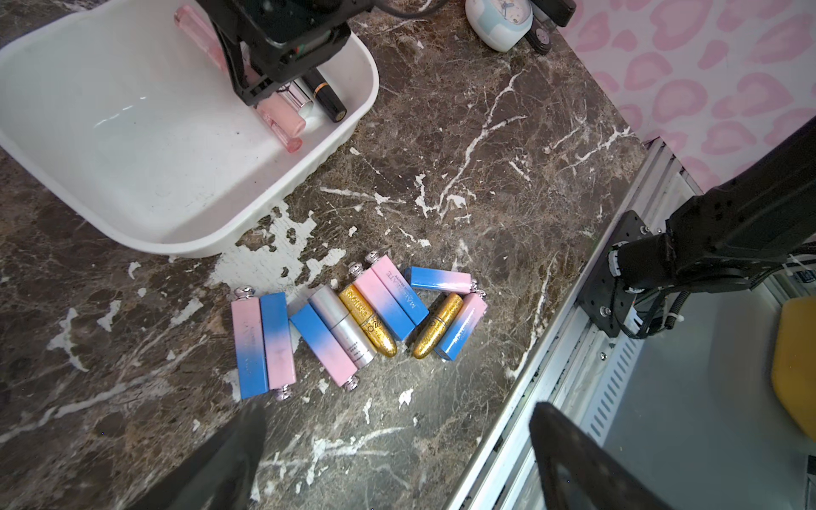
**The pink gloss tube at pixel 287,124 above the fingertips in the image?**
Yes.

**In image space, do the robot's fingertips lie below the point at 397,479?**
No.

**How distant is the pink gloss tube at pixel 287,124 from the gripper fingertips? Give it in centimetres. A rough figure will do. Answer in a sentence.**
From the end effector fingertips to the pink gloss tube at pixel 287,124 it is 27 cm.

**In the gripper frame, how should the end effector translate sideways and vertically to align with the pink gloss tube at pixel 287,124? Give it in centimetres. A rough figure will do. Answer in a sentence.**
Move the gripper 11 cm to the left and 7 cm up.

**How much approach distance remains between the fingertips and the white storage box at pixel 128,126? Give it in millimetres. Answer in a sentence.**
Along the tool axis, the white storage box at pixel 128,126 sits beyond the tool tip by 197 mm.

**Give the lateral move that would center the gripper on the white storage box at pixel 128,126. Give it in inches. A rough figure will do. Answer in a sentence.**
The horizontal offset in the image from the tool tip to the white storage box at pixel 128,126 is 9 in to the left.

